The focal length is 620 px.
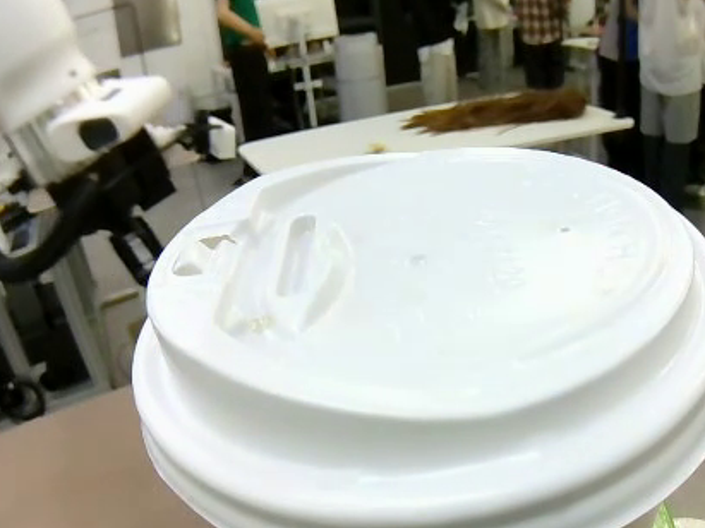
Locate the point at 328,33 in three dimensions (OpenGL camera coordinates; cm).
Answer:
(-22.7, 187.6, -486.3)

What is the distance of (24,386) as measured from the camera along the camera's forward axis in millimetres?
1942

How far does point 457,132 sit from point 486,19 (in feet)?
11.836

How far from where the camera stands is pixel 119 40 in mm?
5447

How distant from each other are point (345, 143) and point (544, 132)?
598 mm

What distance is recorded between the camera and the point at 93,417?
83.5cm

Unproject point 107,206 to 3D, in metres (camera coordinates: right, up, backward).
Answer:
(-0.181, 0.044, -0.437)

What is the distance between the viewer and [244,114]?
170.54 inches

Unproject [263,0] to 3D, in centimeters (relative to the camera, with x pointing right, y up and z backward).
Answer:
(-73.2, 205.6, -457.7)

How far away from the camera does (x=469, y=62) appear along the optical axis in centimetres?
513.2

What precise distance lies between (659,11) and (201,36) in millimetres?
4540

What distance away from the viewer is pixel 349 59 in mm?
4653

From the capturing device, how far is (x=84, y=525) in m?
0.651

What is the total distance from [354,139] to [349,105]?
10.056 feet

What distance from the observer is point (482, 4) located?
492.2cm

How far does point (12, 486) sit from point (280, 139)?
146.1 centimetres

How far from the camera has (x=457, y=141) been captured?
1.759 meters
